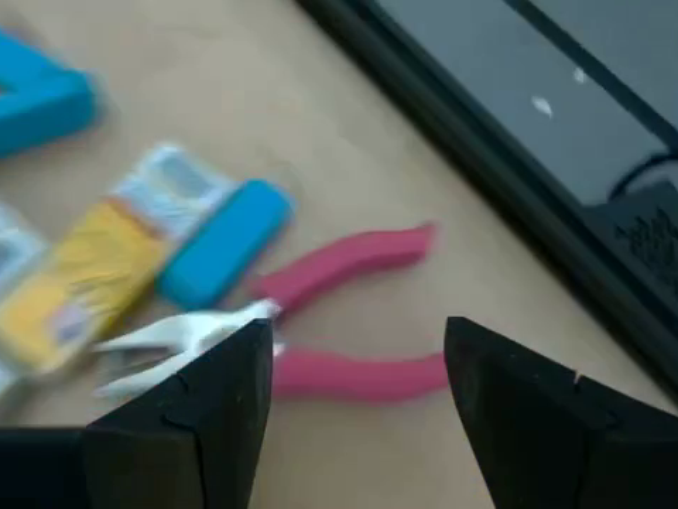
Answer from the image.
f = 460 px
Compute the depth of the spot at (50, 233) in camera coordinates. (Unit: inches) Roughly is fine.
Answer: 7
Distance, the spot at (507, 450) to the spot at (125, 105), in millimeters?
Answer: 198
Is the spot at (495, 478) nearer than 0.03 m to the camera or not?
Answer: Nope
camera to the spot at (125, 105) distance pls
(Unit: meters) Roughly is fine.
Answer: 0.20
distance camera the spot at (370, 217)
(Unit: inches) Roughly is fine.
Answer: 8
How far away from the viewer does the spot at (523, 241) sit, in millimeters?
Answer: 196
